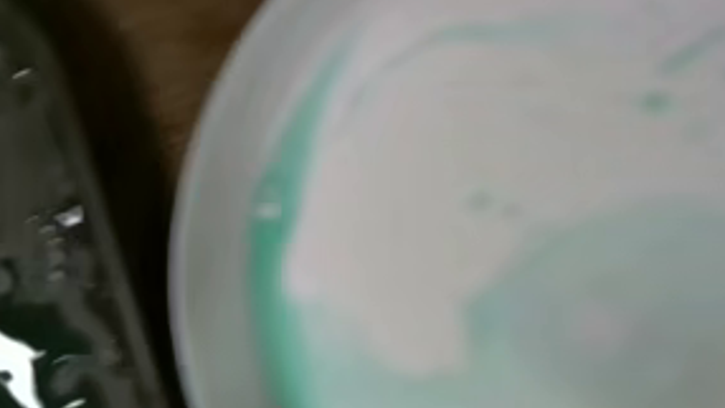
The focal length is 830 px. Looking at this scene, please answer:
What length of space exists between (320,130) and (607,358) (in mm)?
86

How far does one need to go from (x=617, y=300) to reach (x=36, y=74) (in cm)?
15.5

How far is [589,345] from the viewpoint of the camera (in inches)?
7.71

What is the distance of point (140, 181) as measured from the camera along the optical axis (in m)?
0.213

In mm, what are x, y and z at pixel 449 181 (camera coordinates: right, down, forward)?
(20, -5, 202)

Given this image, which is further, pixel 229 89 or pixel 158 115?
pixel 158 115

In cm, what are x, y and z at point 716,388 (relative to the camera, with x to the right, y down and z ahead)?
(8.0, 4.2, 19.2)

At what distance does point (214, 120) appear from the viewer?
0.598 ft

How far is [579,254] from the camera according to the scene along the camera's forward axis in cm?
19.7

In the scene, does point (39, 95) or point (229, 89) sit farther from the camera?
point (39, 95)

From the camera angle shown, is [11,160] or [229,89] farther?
[11,160]

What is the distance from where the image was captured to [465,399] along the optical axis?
0.199m

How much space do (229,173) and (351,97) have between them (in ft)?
0.118

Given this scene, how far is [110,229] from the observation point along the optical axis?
0.205 m

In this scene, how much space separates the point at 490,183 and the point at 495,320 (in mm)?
33

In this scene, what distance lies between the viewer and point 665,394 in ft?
0.635

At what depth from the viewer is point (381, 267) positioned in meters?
0.203

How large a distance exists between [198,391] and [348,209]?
0.057 metres

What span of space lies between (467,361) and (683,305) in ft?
0.163

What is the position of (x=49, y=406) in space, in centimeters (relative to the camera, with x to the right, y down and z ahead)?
(-8.6, 5.5, 21.3)

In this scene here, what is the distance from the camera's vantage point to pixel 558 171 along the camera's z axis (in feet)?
0.652
